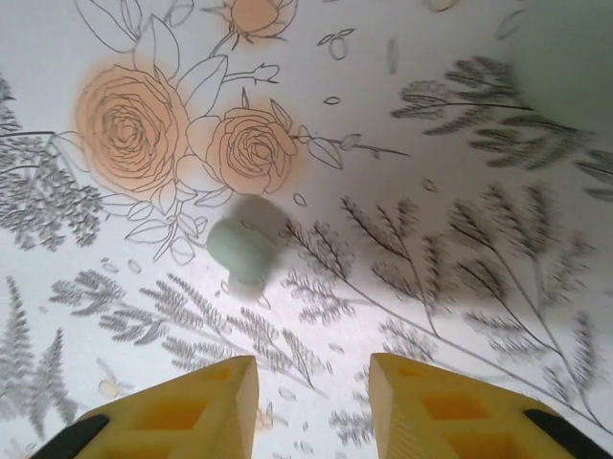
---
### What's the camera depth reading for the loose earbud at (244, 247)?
About 4.6 inches

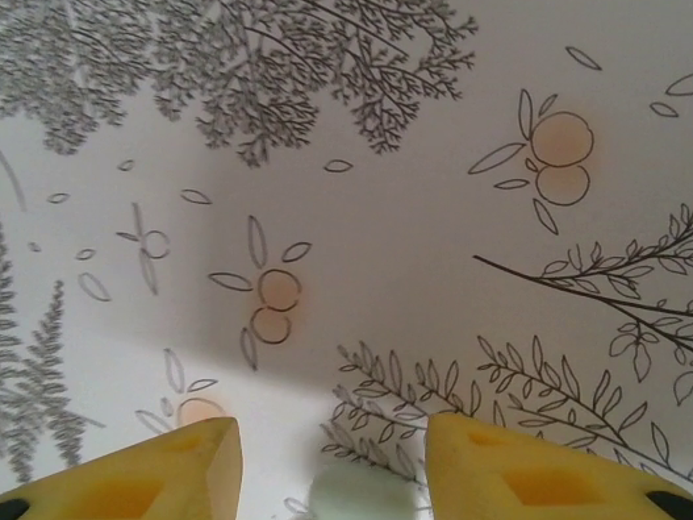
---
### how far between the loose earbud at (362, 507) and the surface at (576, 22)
About 4.0 inches

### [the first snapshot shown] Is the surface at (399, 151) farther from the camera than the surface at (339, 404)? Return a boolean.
False

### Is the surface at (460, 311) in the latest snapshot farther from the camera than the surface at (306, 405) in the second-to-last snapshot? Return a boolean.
False

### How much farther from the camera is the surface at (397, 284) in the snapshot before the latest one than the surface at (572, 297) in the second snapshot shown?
0.8 inches

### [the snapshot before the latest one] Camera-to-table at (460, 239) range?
About 4.2 inches

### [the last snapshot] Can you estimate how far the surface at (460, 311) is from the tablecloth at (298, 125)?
About 1.9 inches

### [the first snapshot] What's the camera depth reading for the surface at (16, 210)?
About 5.4 inches

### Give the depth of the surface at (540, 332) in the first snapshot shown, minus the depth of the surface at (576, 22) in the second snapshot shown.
0.8 inches

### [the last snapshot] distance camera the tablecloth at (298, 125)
About 4.1 inches

